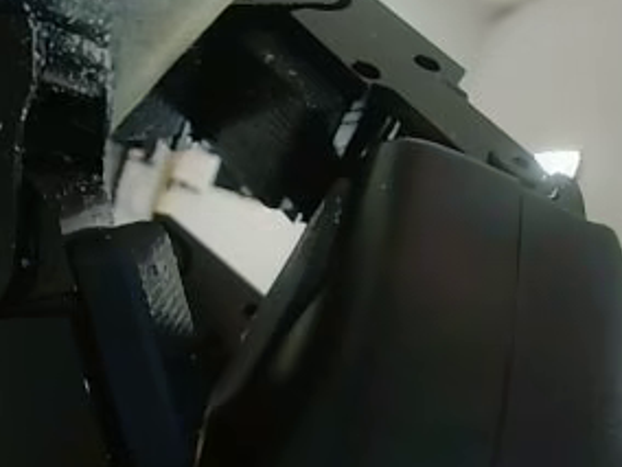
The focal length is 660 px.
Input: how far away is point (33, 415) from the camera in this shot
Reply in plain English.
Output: From the look of it, point (33, 415) is 0.2 ft from the camera.
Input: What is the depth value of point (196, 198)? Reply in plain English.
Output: The distance from the camera to point (196, 198) is 12.7 ft.
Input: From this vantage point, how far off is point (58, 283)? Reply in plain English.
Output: The estimated depth of point (58, 283) from the camera is 0.2 ft.
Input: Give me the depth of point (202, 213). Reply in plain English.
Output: Point (202, 213) sits 12.6 ft from the camera.
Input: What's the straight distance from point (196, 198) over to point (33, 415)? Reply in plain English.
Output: The Euclidean distance from point (196, 198) to point (33, 415) measures 12.6 ft.
